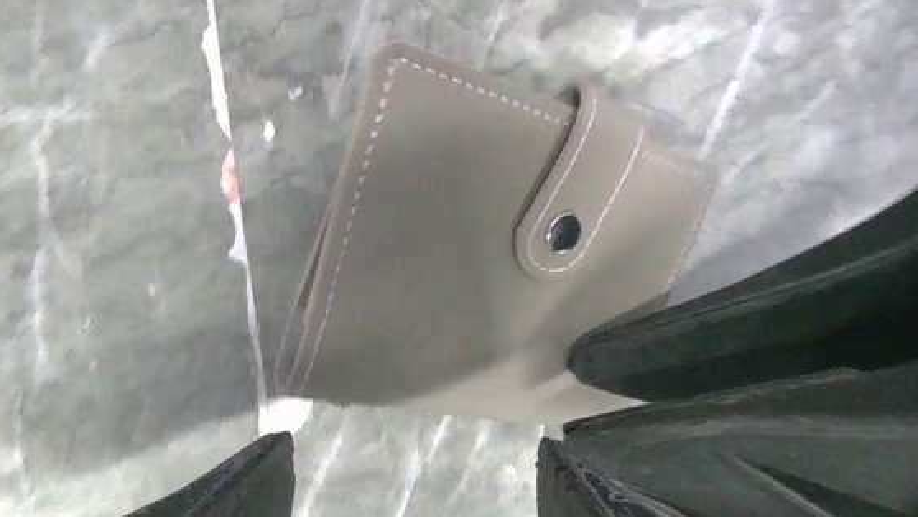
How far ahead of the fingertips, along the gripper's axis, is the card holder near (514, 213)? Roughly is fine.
about 2 in

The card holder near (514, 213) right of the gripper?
yes

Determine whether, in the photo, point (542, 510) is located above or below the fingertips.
below

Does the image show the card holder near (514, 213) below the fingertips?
no

